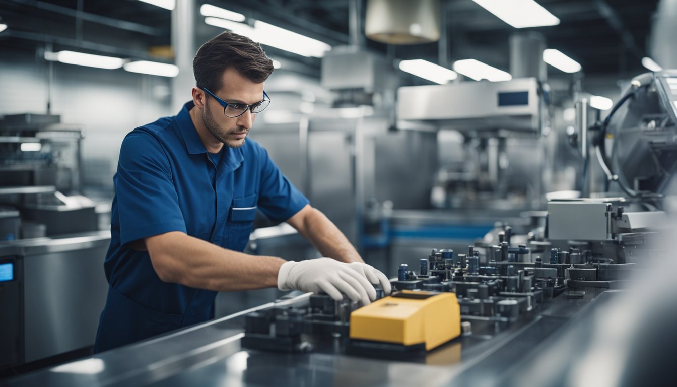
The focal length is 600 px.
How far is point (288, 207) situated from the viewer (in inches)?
88.3

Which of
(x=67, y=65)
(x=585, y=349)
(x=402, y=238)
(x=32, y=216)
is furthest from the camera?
(x=67, y=65)

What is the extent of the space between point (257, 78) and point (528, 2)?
311 cm

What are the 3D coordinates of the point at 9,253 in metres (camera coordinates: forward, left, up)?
(3.21, 1.75, -0.32)

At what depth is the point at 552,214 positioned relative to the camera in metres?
2.02

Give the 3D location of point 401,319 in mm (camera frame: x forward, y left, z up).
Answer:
(1026, -107, -213)

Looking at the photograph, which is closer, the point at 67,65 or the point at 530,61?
the point at 530,61

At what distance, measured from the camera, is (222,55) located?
5.68 feet

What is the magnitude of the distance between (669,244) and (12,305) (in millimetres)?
3102

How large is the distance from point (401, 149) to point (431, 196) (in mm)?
801

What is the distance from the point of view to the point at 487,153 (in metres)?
9.81

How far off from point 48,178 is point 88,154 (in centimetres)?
361

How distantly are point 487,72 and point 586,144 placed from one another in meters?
6.63

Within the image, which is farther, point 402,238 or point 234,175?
point 402,238

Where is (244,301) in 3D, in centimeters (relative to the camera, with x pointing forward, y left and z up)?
(437, 68, -78)

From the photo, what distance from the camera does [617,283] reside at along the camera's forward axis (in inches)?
66.2

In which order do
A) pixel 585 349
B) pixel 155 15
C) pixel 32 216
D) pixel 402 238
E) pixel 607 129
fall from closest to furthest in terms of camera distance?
1. pixel 585 349
2. pixel 607 129
3. pixel 32 216
4. pixel 402 238
5. pixel 155 15

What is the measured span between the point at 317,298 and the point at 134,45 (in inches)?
321

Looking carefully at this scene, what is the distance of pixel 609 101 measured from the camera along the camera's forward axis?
8.99m

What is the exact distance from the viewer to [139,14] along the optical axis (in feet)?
27.7

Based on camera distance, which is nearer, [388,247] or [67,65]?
[388,247]

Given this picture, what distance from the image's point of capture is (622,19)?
922cm

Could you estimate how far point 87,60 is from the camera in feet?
23.3
